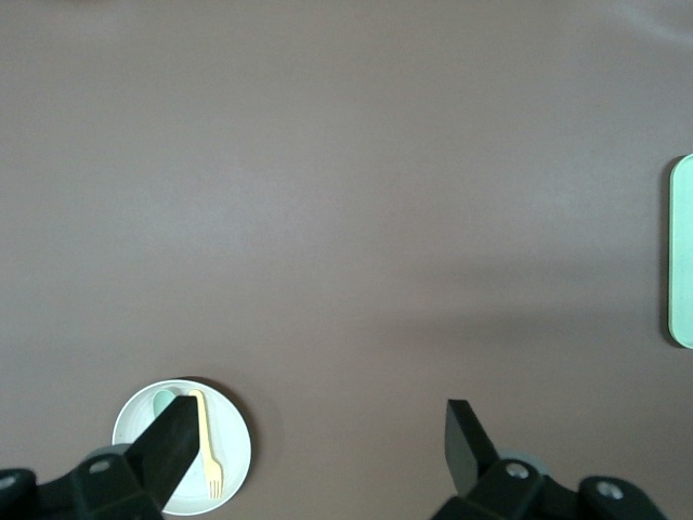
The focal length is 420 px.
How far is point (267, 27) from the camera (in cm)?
57.6
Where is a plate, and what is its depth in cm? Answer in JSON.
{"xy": [230, 438], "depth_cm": 60.4}
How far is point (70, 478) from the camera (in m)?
0.102
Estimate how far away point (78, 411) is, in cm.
61.3
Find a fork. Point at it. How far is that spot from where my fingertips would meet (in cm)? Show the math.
Where the fingertips would meet: pixel (323, 423), depth ≈ 16.4 cm
Fork: pixel (212, 470), depth ≈ 60.3 cm
Forward = object depth - fingertip depth = 60.3 - 16.4 = 43.9 cm
Right of the fingertips ≈ -18.8 cm
Down from the fingertips ≈ 23.6 cm
Straight-line distance = sqrt(forward^2 + right^2 + down^2) = sqrt(43.9^2 + (-18.8)^2 + 23.6^2) = 53.3 cm
